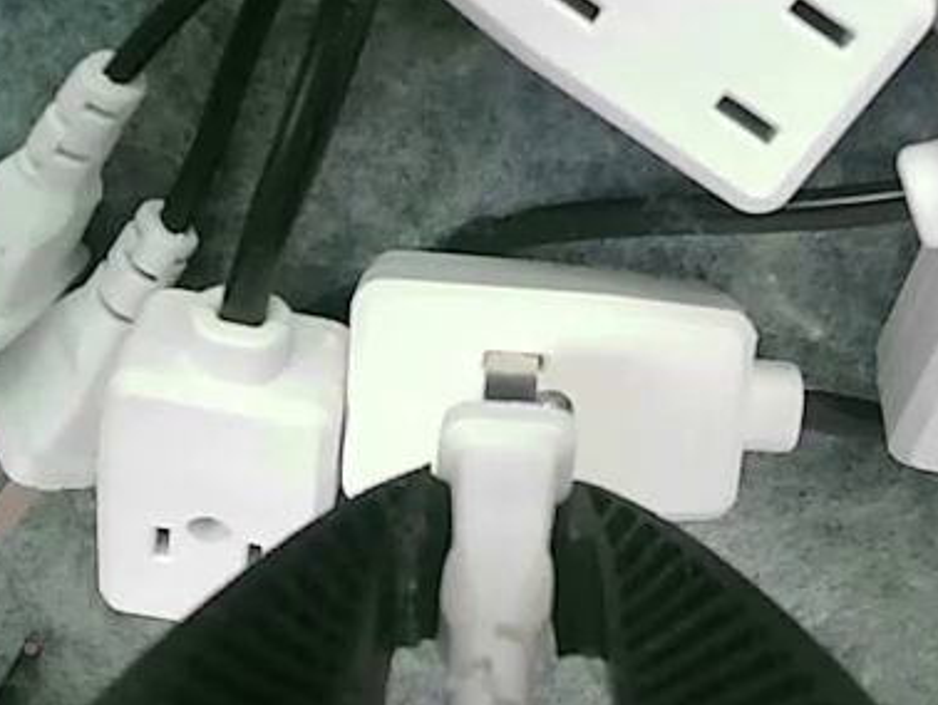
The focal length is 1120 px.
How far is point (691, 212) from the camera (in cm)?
14.2
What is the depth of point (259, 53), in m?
0.137
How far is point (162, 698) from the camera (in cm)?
8.5
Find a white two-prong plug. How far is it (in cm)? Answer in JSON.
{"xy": [509, 458], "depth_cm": 11.7}
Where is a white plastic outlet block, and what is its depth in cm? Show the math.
Location: (646, 383)
Edge pixels: (349, 369), (802, 407)
Size in the image = sqrt((802 - 349)^2 + (407 - 369)^2) = 455 px
Real size: about 5.9 cm
Depth = focal length * real size / size in the image = 1120 * 5.9 / 455 = 14.5 cm
